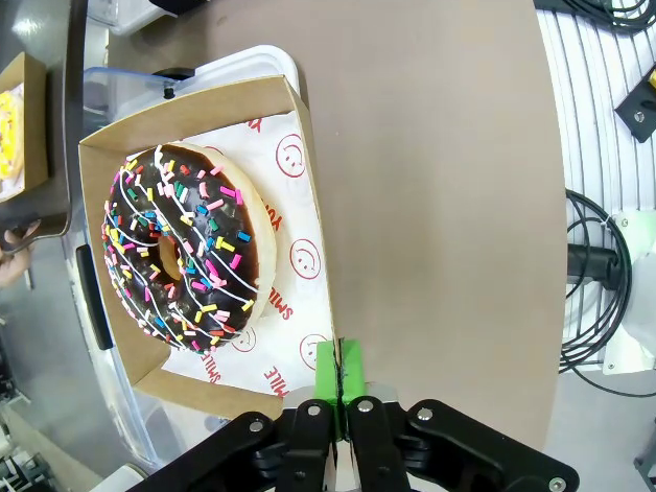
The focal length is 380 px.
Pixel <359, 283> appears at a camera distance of forty centimetres.
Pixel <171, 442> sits thirty-six centimetres from the camera.
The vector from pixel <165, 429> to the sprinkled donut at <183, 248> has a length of thirty-two centimetres.
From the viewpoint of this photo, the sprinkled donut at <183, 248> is fourteen centimetres away.
